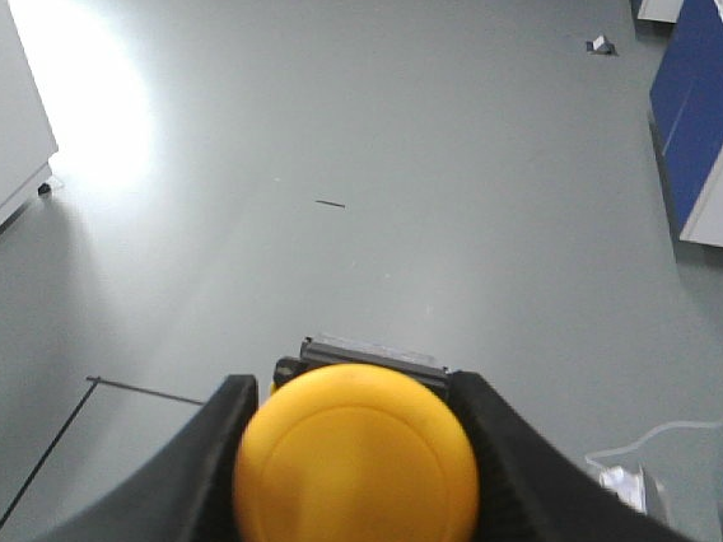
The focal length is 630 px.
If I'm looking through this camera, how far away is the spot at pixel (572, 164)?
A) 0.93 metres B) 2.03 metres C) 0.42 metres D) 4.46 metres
B
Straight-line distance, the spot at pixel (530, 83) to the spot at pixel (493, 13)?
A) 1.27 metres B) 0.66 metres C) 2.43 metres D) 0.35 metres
B
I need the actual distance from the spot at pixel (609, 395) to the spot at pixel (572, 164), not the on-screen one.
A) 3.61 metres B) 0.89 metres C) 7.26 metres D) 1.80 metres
B
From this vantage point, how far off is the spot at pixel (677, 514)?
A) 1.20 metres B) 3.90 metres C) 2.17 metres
A
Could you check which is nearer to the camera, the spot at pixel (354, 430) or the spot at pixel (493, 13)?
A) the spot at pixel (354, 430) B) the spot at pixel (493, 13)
A
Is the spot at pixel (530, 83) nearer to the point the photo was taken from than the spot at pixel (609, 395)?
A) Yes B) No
B
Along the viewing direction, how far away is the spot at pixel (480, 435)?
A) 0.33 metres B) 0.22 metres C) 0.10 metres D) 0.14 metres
C
